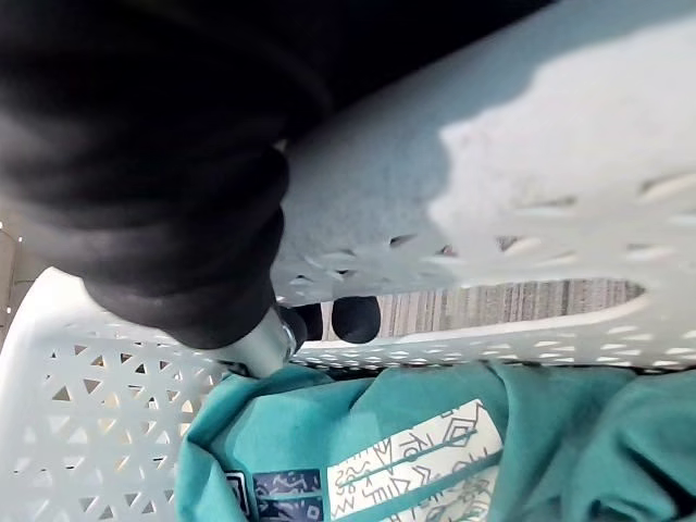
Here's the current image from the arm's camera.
Out of the point at [227, 427] and the point at [509, 23], which one is the farther away?
Options: the point at [509, 23] | the point at [227, 427]
the point at [227, 427]
What distance is there between the point at [234, 306] and the point at [227, 427]?
Options: 25.6cm | 14.0cm
14.0cm
How far back is the point at [513, 286] relative to the point at [611, 36], as seen by the camera?
Options: 20.2cm | 10.1cm
10.1cm
